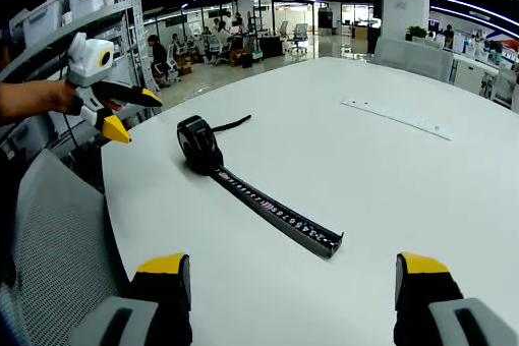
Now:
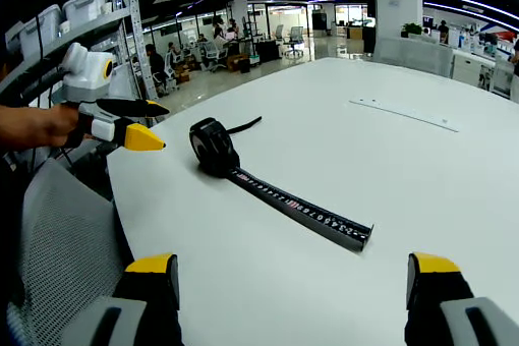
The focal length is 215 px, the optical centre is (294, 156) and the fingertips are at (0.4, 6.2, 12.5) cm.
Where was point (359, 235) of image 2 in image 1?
[329, 242]
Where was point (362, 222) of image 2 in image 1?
[336, 228]
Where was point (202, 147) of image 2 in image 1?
[187, 144]
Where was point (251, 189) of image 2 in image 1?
[231, 188]
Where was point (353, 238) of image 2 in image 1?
[322, 245]
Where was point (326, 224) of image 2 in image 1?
[297, 228]
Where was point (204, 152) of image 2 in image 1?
[189, 149]
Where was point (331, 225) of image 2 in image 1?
[302, 229]
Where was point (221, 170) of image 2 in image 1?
[204, 167]
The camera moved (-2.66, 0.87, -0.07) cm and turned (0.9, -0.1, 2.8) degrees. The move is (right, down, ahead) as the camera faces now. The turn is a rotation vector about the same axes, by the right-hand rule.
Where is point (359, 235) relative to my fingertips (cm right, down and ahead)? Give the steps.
Match in image 1: (329, 242)
Lens distortion: too large to triangulate
Depth ~ 21.1 cm
Right of the camera ~ 7.0 cm
Down from the camera ~ 8.4 cm
Offset = (right, down, depth) - fingertips = (7.0, 8.4, 21.1) - (0.4, 6.2, 12.5) = (6.6, 2.2, 8.6) cm
Between the fingers? no
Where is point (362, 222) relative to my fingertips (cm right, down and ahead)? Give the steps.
Match in image 1: (336, 228)
Lens distortion: too large to triangulate
Depth ~ 24.0 cm
Right of the camera ~ 8.2 cm
Down from the camera ~ 7.9 cm
Offset = (right, down, depth) - fingertips = (8.2, 7.9, 24.0) - (0.4, 6.2, 12.5) = (7.8, 1.7, 11.5) cm
Between the fingers? no
